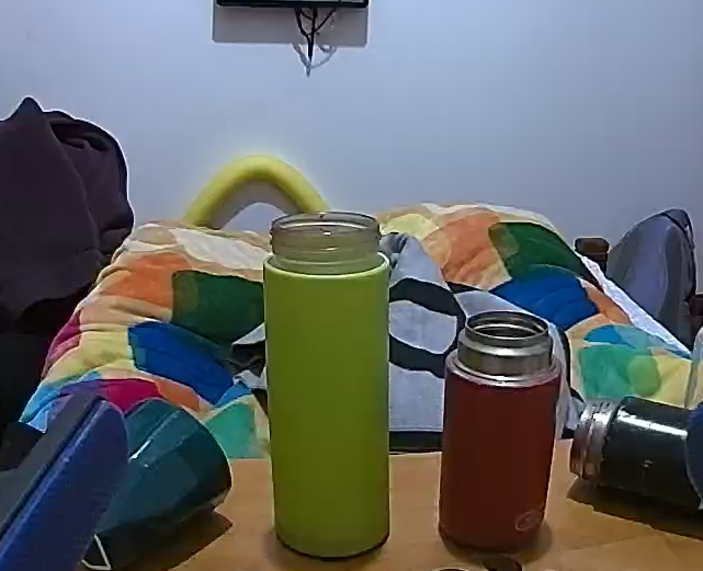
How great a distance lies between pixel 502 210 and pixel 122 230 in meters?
0.64

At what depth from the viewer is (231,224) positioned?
1874 mm

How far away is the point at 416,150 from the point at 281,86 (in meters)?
0.42

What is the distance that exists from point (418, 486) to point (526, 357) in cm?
14.1

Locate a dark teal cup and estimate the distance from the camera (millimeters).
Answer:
(162,481), 331 millimeters

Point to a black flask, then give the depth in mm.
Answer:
(639, 450), 357 mm

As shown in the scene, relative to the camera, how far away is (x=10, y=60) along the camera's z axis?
5.412ft

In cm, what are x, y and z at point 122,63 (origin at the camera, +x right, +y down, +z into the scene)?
(-63.8, -59.1, 169.8)

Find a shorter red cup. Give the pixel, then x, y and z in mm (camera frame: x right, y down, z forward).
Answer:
[502,432], at (74, 74, 324)

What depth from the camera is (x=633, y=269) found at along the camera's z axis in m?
1.85

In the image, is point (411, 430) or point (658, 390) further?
point (658, 390)

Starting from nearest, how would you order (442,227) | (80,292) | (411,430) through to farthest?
1. (411,430)
2. (80,292)
3. (442,227)

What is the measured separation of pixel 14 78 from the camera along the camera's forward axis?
1668mm

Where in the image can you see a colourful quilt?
(540, 304)

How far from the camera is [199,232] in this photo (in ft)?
3.50

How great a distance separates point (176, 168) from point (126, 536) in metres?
1.62

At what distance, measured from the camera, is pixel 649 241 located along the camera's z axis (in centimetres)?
182.2

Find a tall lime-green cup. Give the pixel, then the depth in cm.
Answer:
(329, 388), 32.0 cm

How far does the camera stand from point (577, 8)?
176.0cm

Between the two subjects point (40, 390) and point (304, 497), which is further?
point (40, 390)

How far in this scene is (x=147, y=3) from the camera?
1.65 m

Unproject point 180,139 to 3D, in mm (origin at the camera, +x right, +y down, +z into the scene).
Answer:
(-478, -394, 1793)
